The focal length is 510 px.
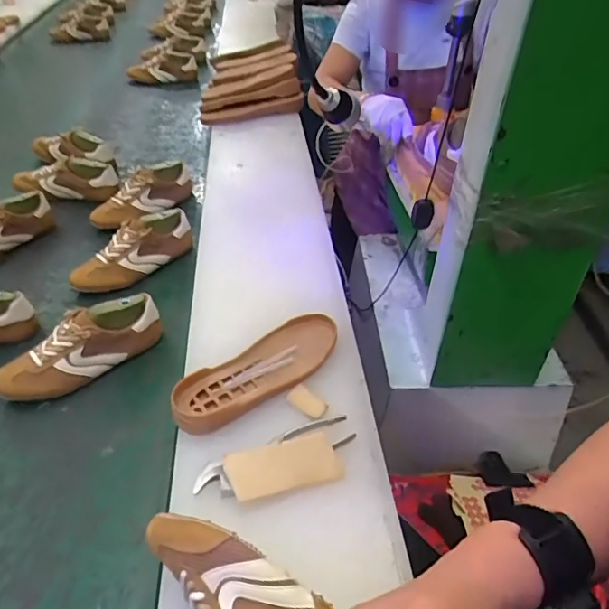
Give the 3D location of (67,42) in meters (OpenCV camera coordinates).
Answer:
(-1.047, -1.158, 2.247)

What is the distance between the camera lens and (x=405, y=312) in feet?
3.098

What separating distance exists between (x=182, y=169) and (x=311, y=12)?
3.108ft

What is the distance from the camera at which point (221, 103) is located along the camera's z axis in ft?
4.727

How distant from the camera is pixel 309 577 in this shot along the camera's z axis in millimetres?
531

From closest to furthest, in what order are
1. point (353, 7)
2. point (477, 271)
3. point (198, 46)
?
point (477, 271) < point (353, 7) < point (198, 46)

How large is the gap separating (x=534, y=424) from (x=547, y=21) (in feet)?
2.178

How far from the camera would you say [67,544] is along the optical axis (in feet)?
1.873

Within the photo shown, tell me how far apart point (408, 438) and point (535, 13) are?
66.0cm

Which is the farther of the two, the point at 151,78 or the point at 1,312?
the point at 151,78

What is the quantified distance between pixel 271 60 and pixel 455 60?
23.94 inches

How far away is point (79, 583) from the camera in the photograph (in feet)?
1.772

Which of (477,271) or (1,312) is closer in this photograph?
(477,271)

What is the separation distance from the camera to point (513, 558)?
278 mm

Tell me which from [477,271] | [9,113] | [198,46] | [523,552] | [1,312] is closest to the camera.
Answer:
[523,552]

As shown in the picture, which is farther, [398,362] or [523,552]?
[398,362]

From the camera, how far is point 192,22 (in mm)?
2409

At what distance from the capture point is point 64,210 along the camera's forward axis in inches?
45.47

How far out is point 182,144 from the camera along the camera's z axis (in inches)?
55.77

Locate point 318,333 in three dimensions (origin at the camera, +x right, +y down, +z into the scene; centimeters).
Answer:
(2.1, 4.4, 75.5)

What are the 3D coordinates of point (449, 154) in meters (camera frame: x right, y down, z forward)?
(0.252, -0.261, 0.885)

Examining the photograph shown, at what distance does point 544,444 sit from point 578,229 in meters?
0.470

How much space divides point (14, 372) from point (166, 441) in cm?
24.3
